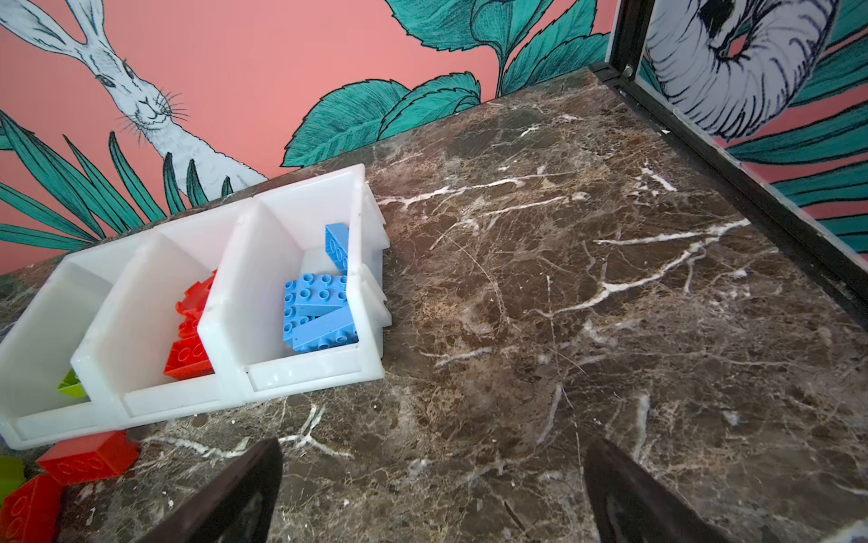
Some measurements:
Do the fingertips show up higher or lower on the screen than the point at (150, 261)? Lower.
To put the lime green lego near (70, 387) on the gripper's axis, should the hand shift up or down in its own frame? Down.
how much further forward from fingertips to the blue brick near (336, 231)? Roughly 24.3 centimetres.
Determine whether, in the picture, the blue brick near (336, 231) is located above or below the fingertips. Above.
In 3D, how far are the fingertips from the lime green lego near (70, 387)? Roughly 38.8 centimetres.
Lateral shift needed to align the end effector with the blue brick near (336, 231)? Left 9.4 centimetres.
